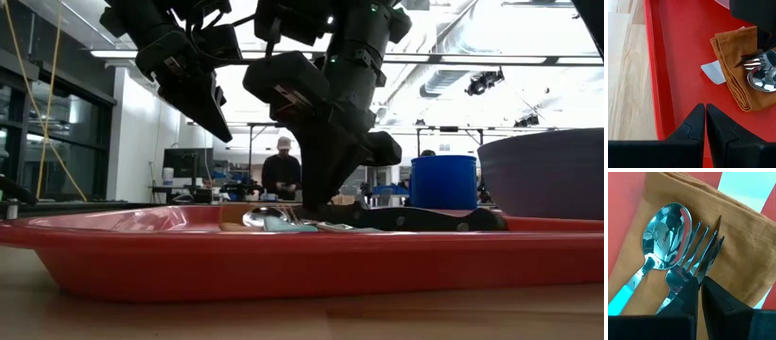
The fork near [676, 277] left of the gripper? True or false?
True
Q: how far are the fingertips from the napkin near [756, 242], in cm?
5
